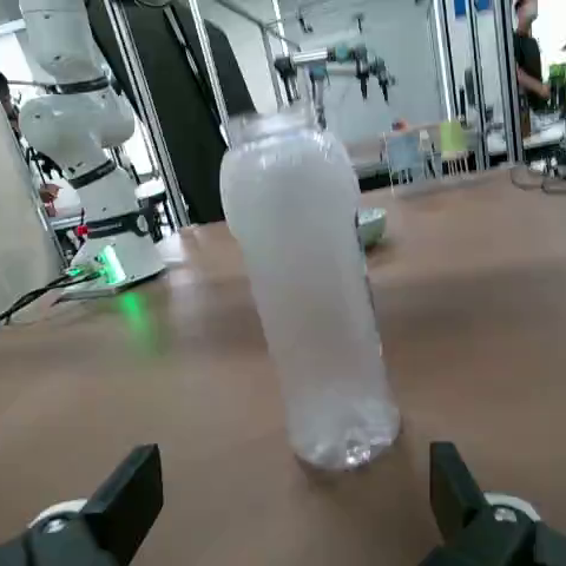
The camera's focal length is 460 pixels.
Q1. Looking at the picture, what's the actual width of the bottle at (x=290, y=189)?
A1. 7.5cm

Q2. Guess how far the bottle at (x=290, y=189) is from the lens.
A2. 26.7cm

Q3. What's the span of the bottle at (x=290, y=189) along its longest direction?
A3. 23.9cm

